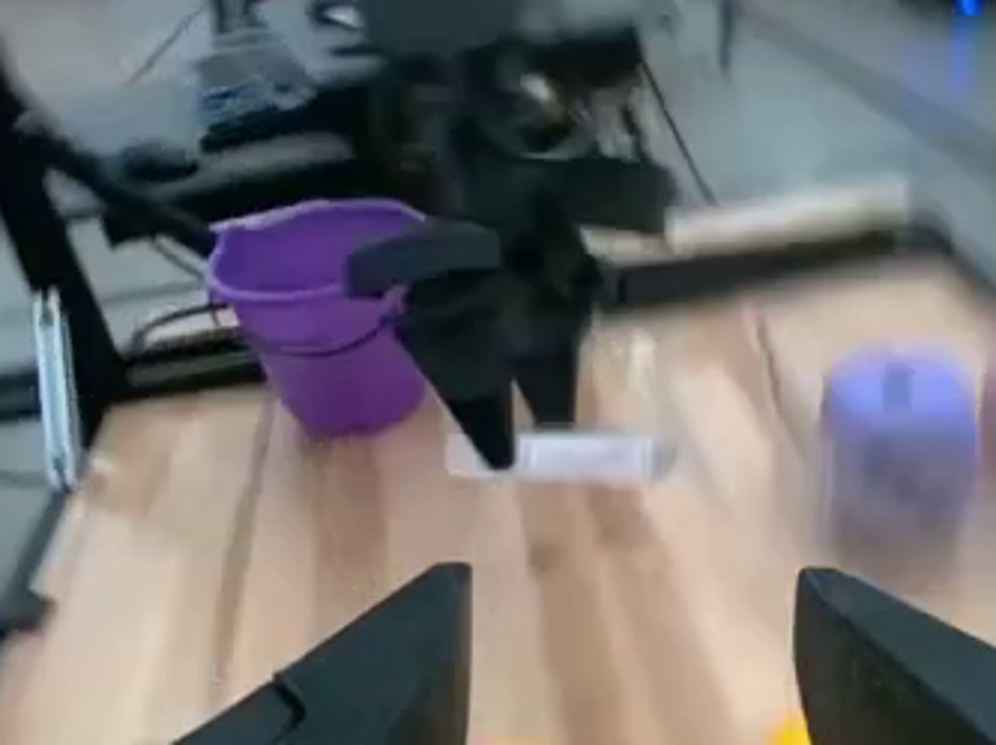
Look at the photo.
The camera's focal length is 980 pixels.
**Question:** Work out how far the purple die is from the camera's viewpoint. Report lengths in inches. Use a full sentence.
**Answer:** The purple die sits 21.2 inches from the camera.

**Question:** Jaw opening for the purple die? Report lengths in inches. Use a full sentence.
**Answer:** The span of the purple die from edge to edge is 3.1 inches.

